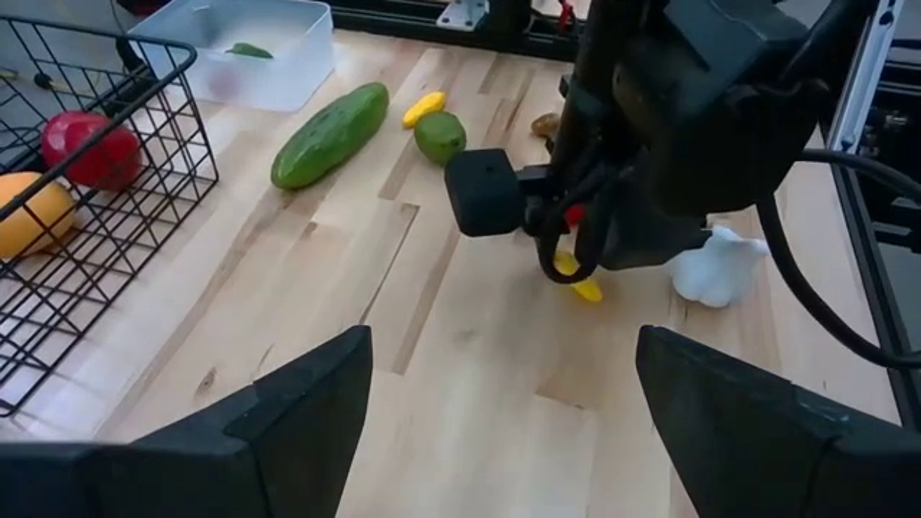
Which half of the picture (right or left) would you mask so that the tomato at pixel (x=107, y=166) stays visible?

right

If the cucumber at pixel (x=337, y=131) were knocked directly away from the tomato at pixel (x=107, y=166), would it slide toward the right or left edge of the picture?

right

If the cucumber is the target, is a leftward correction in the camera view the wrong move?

no

